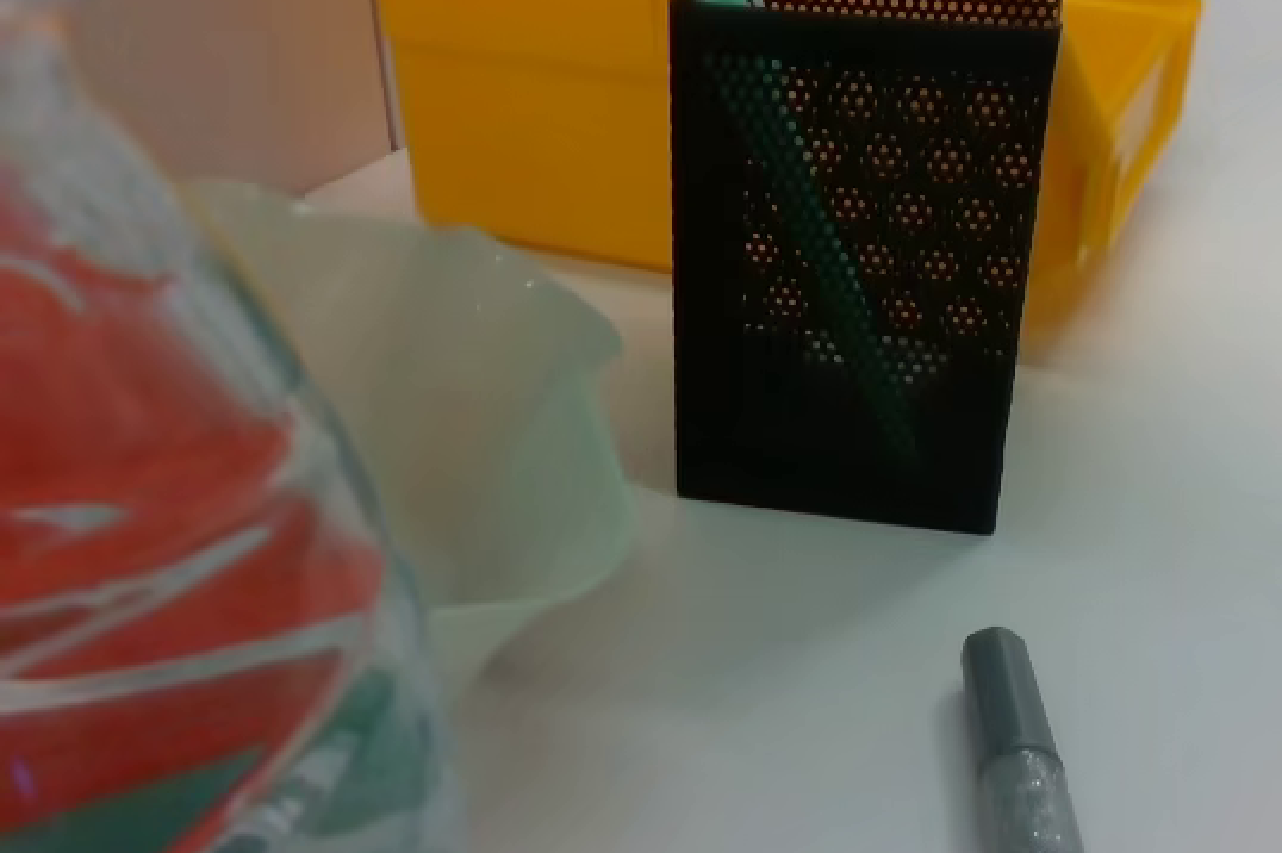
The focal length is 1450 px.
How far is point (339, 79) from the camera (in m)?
0.483
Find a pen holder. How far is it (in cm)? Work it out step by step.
Location: (861, 122)
Opposite edges: (676, 214), (1030, 237)
Span in pixels = √((1030 - 676)² + (237 - 214)²) = 355 px
Real span ≈ 7.0 cm
Distance from the camera = focal length · real span / span in pixels = 1450 · 7.0 / 355 = 28.6 cm
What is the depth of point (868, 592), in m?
0.298
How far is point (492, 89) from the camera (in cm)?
41.3
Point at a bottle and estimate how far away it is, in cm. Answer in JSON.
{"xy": [229, 797], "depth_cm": 9.2}
